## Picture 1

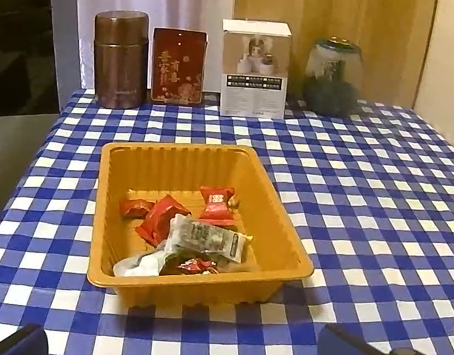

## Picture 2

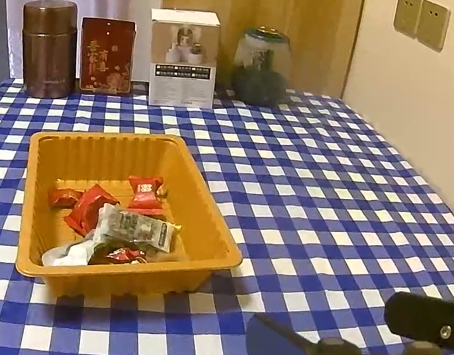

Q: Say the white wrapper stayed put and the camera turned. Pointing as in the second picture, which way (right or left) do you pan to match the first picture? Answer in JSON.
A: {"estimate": "left"}
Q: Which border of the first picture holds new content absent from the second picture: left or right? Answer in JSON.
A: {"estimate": "left"}
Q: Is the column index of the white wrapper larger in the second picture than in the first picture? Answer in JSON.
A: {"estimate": "no"}
